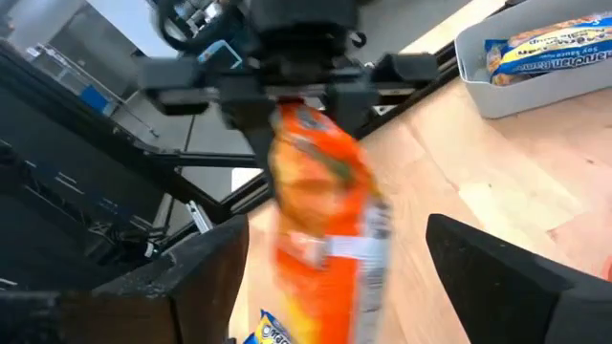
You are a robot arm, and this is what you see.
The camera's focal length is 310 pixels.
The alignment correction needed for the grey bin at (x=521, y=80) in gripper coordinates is 25.9 cm to the right and 3.0 cm up.
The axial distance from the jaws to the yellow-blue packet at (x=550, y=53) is 28.5 cm.
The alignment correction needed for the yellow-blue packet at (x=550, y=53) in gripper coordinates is 27.0 cm to the right and 6.3 cm up.
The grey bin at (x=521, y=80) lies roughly 40.3 cm from the fingertips.
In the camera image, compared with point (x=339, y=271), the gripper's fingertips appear higher.
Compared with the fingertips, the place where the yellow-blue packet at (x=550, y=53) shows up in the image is higher.
